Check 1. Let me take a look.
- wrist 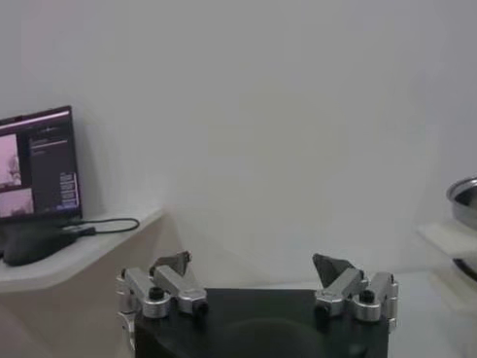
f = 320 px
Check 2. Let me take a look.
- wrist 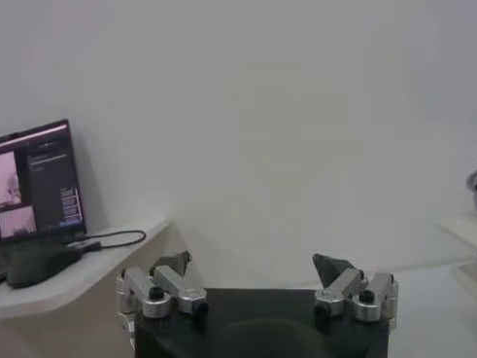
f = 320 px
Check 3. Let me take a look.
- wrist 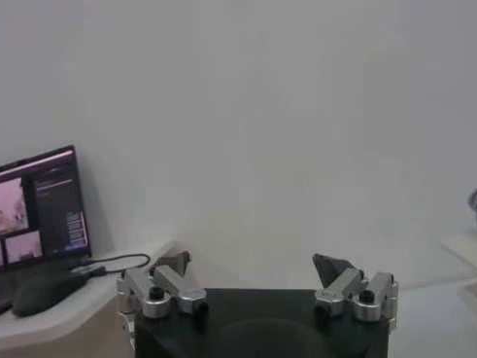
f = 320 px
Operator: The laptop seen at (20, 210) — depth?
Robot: 74.7 cm
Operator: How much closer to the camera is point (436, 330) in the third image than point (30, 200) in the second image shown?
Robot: 24.7 cm
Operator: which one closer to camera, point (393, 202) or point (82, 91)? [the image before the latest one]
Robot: point (393, 202)
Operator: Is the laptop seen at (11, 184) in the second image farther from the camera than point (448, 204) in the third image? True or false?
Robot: true
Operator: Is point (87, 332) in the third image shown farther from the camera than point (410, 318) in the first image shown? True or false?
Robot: true
